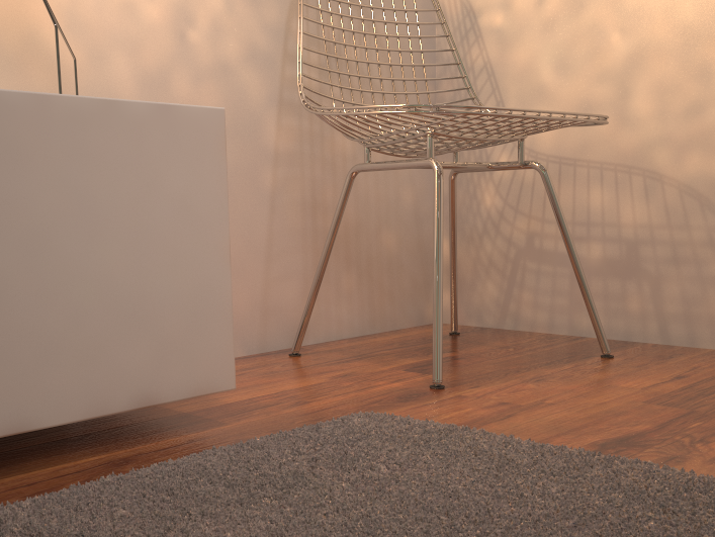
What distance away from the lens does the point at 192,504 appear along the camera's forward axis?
863 millimetres

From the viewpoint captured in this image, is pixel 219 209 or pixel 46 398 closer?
pixel 46 398

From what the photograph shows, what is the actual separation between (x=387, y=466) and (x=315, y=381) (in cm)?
60

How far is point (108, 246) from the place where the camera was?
111 cm

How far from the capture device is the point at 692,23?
1832mm

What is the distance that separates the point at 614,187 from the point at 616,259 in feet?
0.51

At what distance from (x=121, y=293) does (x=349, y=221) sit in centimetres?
100

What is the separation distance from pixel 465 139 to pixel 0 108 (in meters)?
0.89

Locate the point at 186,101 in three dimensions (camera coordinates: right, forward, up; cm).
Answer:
(-33, 174, 32)

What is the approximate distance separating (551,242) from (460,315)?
1.06ft

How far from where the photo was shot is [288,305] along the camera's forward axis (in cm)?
194

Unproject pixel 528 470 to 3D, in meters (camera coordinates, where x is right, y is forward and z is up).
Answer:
(0.18, 0.94, -0.22)

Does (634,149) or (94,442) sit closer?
(94,442)

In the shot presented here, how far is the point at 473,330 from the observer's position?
85.7 inches

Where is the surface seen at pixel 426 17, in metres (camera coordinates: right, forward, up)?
(0.17, 2.25, 0.61)

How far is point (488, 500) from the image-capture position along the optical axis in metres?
0.85

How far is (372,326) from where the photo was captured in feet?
7.03

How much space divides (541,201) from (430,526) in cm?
142

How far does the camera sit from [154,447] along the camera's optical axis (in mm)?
1148

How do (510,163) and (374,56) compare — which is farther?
(374,56)

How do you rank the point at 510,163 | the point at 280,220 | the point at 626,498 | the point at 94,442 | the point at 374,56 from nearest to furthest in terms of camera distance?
the point at 626,498 → the point at 94,442 → the point at 510,163 → the point at 280,220 → the point at 374,56

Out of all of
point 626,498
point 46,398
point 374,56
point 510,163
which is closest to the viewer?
point 626,498

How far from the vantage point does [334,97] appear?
6.03ft
